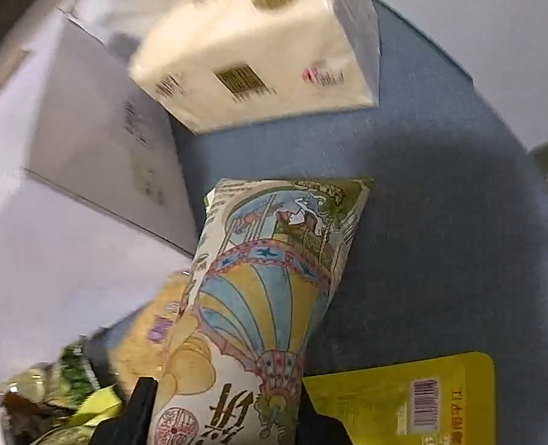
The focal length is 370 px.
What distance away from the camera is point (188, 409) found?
0.076 meters

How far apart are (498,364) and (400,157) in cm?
11.1

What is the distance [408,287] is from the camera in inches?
6.13

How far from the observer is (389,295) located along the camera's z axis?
0.519ft

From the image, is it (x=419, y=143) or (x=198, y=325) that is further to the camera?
(x=419, y=143)

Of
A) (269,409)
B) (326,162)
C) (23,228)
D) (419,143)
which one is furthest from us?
(326,162)

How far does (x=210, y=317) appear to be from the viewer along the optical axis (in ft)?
0.296

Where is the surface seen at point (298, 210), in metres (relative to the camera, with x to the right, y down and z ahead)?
(0.008, -0.004, 0.119)

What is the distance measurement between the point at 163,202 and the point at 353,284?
0.114 meters

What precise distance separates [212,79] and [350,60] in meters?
0.080

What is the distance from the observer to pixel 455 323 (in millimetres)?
139

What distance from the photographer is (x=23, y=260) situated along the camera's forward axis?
0.487ft

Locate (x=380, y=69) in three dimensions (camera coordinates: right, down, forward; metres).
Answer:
(0.070, -0.099, 0.216)

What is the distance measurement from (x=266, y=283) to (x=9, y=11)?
96.2 cm

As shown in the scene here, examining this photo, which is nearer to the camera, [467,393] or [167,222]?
[467,393]

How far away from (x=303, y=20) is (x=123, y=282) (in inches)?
6.62

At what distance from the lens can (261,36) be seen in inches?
6.58

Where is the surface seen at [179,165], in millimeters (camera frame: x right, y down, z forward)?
(-66, -42, 257)

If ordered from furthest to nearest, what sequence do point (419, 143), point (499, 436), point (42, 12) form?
point (42, 12), point (419, 143), point (499, 436)

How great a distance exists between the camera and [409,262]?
0.526 ft

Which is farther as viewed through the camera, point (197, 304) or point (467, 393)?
point (467, 393)

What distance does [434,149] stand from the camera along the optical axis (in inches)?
6.99

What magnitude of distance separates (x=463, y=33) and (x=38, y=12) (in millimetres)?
509
